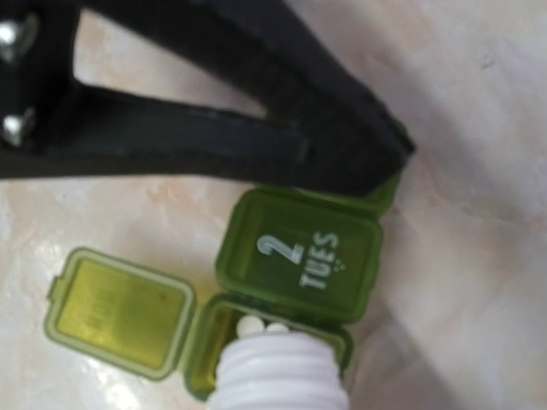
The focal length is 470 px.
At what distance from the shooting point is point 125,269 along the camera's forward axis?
0.13 metres

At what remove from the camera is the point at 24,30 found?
5.2 centimetres

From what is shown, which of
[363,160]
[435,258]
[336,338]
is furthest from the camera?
[435,258]

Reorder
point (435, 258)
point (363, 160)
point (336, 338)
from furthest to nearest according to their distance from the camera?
point (435, 258), point (336, 338), point (363, 160)

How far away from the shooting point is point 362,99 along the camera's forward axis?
0.07 m

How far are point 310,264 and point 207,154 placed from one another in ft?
0.17

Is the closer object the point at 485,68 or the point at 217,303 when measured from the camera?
the point at 217,303

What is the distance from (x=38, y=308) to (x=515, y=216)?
16.1 cm

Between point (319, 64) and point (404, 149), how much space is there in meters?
0.02

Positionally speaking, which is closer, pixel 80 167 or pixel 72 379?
pixel 80 167

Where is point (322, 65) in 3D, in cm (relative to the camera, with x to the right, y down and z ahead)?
(0.7, -1.9, 6.2)

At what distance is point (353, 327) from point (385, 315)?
0.01m

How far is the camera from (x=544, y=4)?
6.38 inches

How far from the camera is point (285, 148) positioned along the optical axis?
79 mm

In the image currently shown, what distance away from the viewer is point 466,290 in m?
0.14

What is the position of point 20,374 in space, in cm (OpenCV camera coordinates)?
(-8.5, 5.7, 14.1)

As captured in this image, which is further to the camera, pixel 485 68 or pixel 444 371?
pixel 485 68

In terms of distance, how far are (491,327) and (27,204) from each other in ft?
0.53

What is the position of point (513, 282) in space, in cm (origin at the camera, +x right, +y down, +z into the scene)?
(7.4, 2.4, 13.4)

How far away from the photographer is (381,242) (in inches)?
4.72

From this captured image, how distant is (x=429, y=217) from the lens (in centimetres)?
14.3

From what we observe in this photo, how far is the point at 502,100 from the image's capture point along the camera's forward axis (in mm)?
152
